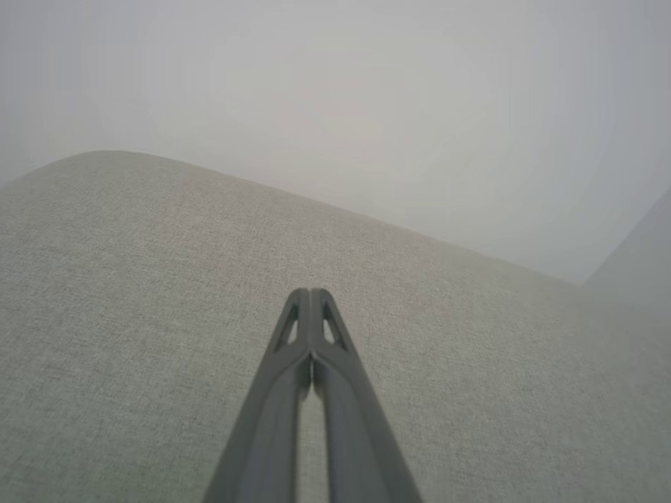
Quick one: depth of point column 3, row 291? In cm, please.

Point column 3, row 291 sits about 21.2 cm away.

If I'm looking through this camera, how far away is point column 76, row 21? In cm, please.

Roughly 52.8 cm from the viewpoint.

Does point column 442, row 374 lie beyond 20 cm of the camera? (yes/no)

Yes

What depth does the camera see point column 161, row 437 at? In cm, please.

Maybe 17.5 cm.

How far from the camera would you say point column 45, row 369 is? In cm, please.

18.0 cm or so.

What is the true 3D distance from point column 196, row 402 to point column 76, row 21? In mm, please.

Roughly 688 mm in a straight line.

